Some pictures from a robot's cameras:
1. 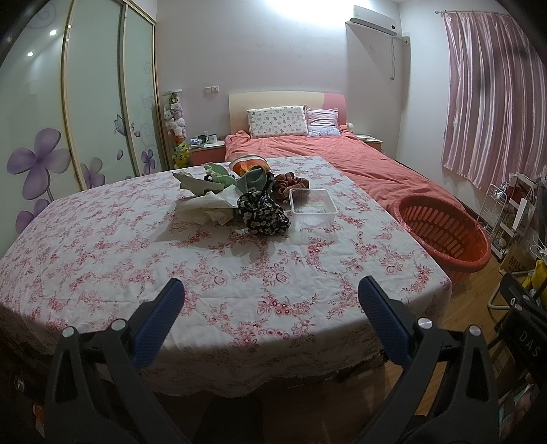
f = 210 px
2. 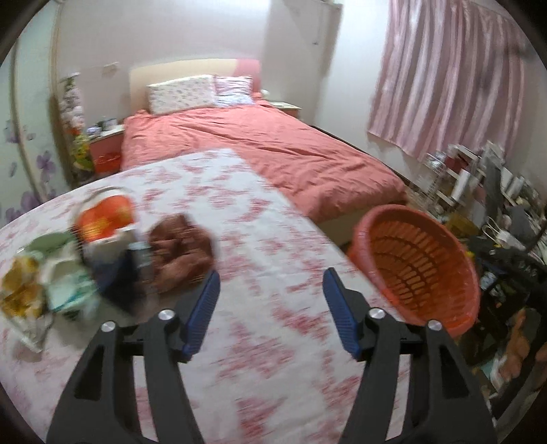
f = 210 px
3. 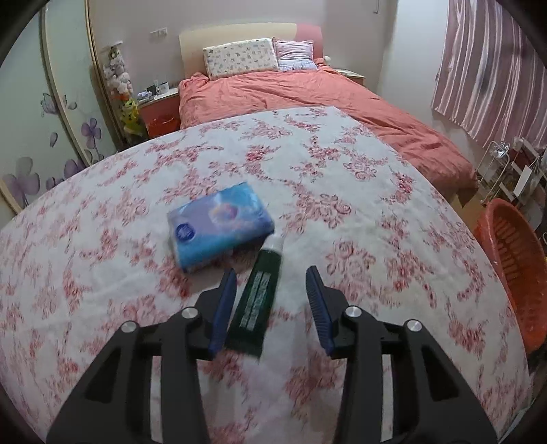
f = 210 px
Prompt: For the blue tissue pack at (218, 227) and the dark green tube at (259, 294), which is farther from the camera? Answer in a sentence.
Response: The farther one is the blue tissue pack.

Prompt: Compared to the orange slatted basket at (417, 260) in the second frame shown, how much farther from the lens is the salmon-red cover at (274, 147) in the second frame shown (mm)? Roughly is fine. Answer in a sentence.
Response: I'd say 740 mm.

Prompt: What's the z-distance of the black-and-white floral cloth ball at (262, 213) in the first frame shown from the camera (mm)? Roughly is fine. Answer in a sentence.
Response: I'd estimate 299 mm.

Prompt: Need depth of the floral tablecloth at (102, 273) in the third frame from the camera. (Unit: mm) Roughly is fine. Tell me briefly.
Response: Close to 134 mm.

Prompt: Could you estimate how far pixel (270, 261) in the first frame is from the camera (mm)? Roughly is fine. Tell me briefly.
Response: Close to 270 mm.

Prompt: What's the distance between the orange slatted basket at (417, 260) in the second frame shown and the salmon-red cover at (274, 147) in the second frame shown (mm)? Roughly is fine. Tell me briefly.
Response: 952 mm or so.

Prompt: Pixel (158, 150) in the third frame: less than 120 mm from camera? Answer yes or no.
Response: No.

